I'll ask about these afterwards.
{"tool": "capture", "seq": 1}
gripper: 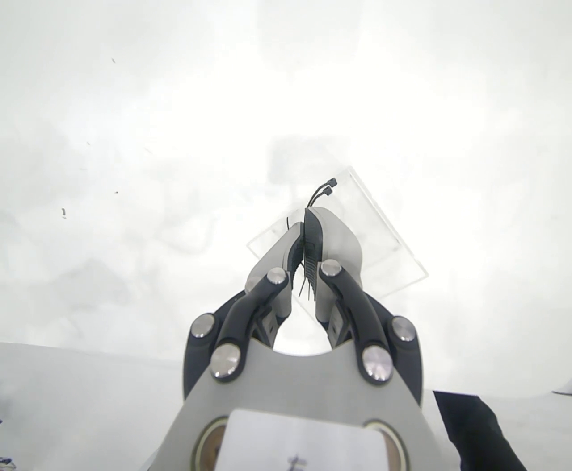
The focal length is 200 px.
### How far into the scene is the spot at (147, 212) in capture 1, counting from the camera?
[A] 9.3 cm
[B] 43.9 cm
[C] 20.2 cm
C

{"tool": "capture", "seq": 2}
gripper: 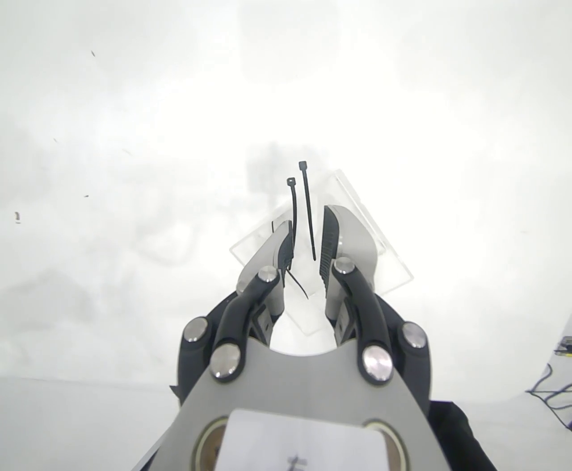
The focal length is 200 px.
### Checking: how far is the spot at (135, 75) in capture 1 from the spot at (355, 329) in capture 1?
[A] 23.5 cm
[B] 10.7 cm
A

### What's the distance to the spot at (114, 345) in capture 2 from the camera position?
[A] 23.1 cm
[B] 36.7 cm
A

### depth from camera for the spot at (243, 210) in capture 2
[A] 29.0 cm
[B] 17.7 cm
B

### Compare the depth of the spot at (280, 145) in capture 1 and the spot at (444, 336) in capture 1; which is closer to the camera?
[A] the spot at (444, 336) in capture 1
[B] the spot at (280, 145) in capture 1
B

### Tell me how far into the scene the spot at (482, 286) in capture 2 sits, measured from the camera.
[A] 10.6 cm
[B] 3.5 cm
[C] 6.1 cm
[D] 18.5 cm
D

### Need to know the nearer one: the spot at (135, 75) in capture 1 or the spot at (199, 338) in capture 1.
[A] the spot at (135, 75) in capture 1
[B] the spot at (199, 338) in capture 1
B

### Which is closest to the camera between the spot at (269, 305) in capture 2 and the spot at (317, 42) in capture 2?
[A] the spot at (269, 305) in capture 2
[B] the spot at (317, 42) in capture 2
A

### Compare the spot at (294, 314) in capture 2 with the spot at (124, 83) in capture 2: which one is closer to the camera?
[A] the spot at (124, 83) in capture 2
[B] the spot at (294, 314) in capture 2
A

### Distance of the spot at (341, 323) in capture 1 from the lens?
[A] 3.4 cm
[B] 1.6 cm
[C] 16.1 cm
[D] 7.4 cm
D

